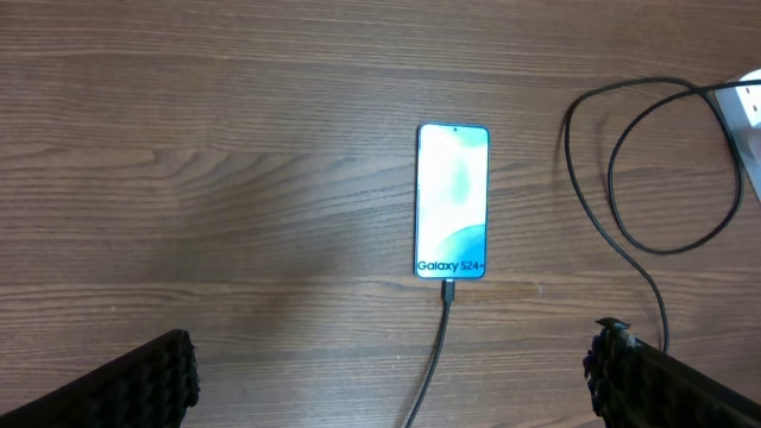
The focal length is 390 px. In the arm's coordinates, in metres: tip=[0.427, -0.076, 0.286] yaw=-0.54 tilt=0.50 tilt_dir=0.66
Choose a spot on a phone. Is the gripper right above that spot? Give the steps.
Phone: pixel (453, 144)
Going straight down, the gripper lands at: (323, 249)
Error right in the image: about 0.130 m
Error up in the image: about 0.107 m
Image right, in the arm's axes = (cos(yaw), sin(yaw)) = (cos(-0.54), sin(-0.54)) = (0.858, -0.514)
Image up, in the arm's axes = (-sin(yaw), cos(yaw)) = (0.514, 0.858)
Move = error right * image right + error up * image up = 0.130 * (0.858, -0.514) + 0.107 * (0.514, 0.858) = (0.167, 0.025) m
New position = tip + move = (0.427, -0.076) + (0.167, 0.025) = (0.594, -0.051) m
Length of the move = sqrt(0.167^2 + 0.025^2) = 0.169 m
Lined up (within 0.02 m)? 0.169 >= 0.02, so no
